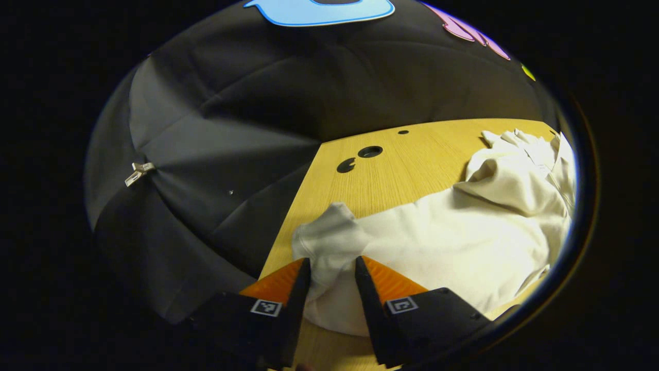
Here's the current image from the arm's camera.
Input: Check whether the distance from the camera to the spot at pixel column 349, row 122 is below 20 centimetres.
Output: No.
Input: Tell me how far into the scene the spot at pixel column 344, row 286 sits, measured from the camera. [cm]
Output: 11.8 centimetres.
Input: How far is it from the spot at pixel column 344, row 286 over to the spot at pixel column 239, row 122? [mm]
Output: 443 millimetres.
